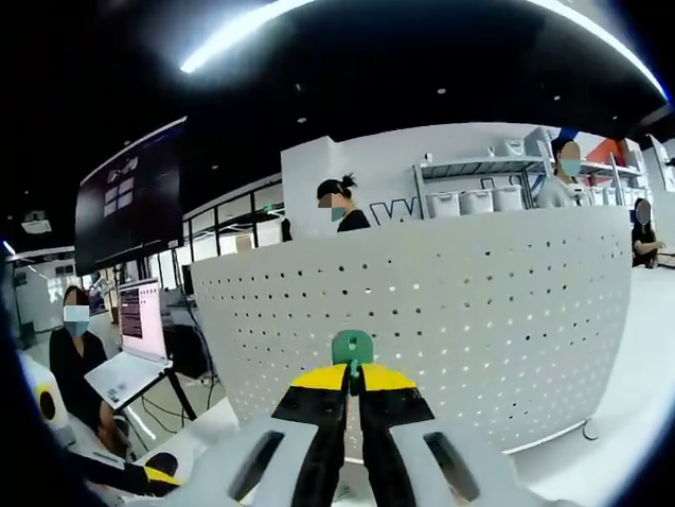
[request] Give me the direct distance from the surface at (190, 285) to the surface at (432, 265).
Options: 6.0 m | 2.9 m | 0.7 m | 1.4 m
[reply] 2.9 m
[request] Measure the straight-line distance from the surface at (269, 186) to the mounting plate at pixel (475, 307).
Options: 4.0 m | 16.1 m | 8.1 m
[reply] 4.0 m
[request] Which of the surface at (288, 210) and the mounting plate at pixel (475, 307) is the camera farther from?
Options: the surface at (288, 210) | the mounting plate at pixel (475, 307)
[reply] the surface at (288, 210)
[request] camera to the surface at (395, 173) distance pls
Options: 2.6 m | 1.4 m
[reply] 2.6 m
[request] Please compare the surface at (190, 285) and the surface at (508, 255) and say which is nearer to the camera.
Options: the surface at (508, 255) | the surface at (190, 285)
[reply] the surface at (508, 255)
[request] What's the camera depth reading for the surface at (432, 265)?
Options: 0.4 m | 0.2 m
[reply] 0.2 m
